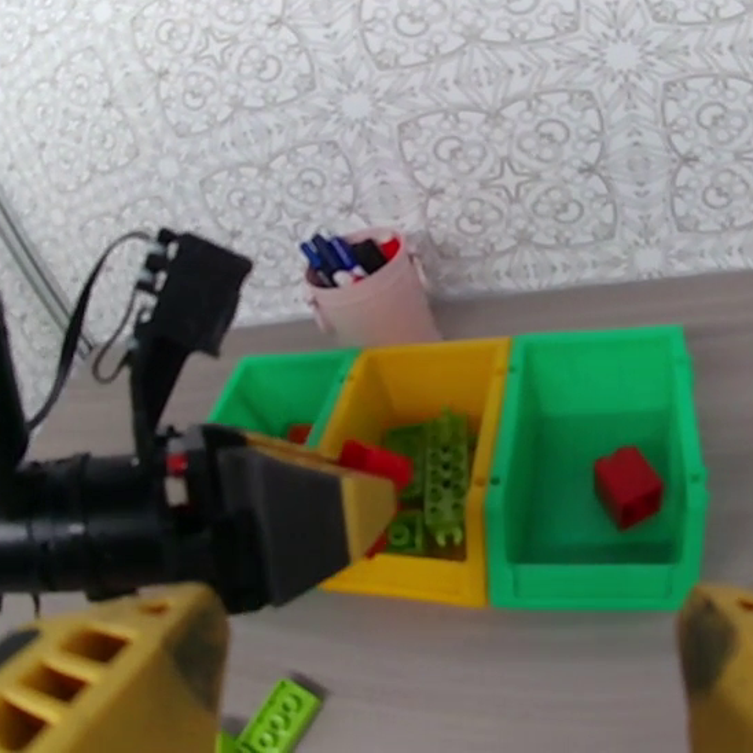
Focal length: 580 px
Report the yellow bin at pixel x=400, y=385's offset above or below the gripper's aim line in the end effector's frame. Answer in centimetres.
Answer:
Shift 15.1 centimetres down.
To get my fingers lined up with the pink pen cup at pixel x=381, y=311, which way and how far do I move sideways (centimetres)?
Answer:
Best guess: 6.4 centimetres to the left.
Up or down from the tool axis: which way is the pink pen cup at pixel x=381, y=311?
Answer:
You'd move down.
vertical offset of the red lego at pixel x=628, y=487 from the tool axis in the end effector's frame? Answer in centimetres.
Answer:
It's 15.2 centimetres down.
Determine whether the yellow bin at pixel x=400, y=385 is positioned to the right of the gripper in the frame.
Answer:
No.
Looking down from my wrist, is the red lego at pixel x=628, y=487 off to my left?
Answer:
No.
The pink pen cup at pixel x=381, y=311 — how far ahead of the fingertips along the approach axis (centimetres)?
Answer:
36.8 centimetres more.
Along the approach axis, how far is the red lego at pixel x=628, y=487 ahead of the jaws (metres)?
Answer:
About 0.201 metres, forward only.
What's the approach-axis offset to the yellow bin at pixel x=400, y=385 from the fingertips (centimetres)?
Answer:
Close to 32.3 centimetres.
